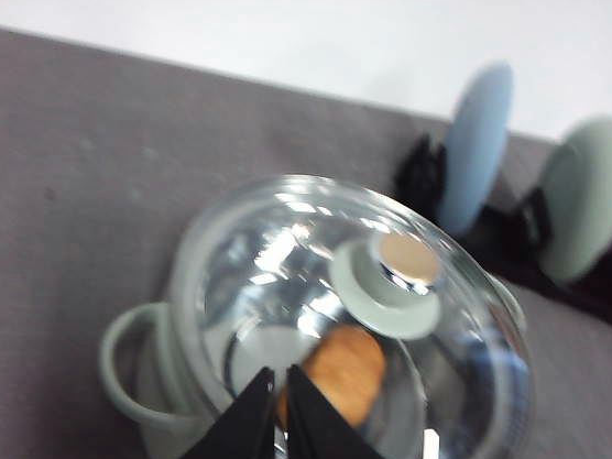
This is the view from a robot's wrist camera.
Q1. Which direction, left or right, aligns the end effector with the potato?
A1. right

Q2. Given the gripper's current pointing direction, how far ahead of the fingertips is the potato?
A2. 0.173 meters

